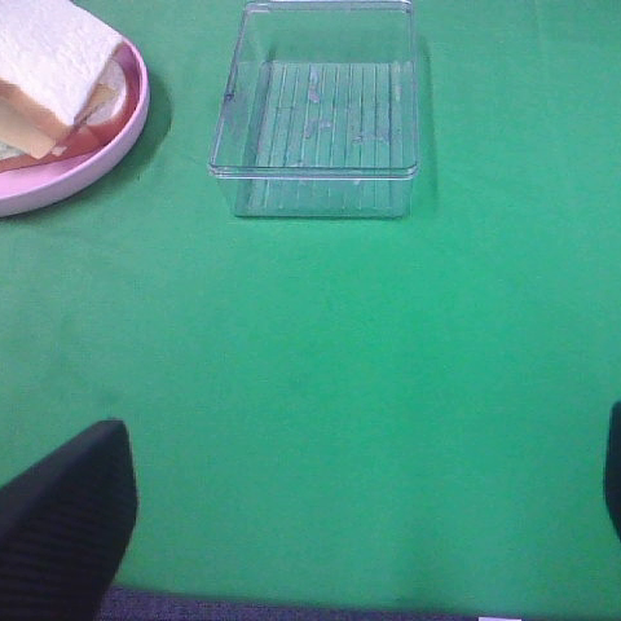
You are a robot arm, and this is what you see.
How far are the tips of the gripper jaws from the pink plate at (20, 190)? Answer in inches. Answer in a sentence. The gap from the gripper tips to the pink plate at (20, 190) is around 15.2 in.
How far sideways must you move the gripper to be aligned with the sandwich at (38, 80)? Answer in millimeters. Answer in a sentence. In the left-right direction, the sandwich at (38, 80) is displaced from the claw by 209 mm to the left.
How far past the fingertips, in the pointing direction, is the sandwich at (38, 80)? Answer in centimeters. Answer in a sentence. The approach depth from the fingertips to the sandwich at (38, 80) is about 36.2 cm.
